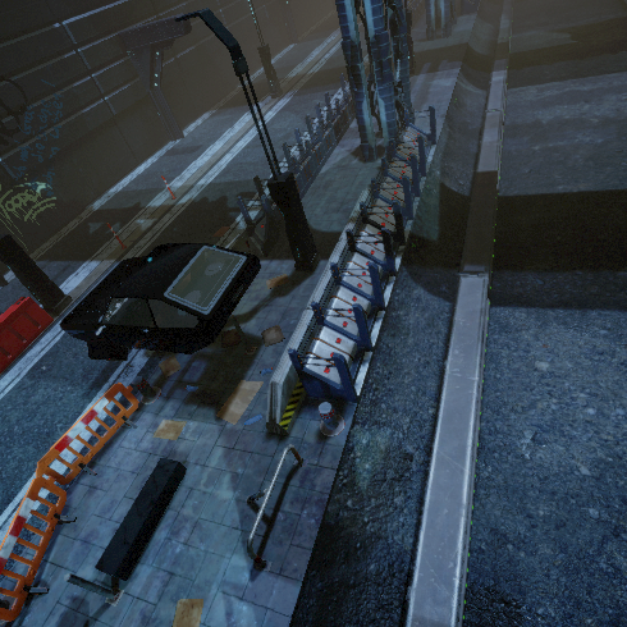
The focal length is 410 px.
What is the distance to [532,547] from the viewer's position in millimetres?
5976

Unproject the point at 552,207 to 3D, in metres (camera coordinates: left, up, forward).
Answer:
(-7.01, 3.06, 11.86)

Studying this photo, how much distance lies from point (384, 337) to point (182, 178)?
534 inches

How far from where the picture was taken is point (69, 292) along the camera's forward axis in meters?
13.5

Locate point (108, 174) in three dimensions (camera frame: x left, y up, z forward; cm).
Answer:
(947, 639, 1970)

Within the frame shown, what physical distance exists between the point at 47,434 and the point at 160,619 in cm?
515

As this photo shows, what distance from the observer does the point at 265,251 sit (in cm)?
1177

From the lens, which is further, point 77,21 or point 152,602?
point 77,21

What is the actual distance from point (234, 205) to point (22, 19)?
10.8 meters

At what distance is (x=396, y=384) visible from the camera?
829 centimetres

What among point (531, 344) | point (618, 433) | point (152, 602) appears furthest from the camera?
point (531, 344)

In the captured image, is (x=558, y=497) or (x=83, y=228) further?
(x=83, y=228)

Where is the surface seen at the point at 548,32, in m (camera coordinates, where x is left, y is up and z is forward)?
(-13.45, 15.95, 23.53)

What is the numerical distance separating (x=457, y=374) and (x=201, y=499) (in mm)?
5132

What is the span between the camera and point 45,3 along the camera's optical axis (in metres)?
17.0

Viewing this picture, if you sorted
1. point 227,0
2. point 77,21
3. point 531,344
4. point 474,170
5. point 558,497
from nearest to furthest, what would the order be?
point 558,497, point 531,344, point 474,170, point 77,21, point 227,0

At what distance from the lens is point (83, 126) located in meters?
18.3

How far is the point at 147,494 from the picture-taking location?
6749 millimetres

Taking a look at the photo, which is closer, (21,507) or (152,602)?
(152,602)

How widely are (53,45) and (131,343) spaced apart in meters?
15.8

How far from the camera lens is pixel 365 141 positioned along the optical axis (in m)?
14.1

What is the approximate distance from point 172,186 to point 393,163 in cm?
1010

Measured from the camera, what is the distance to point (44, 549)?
6.73 m
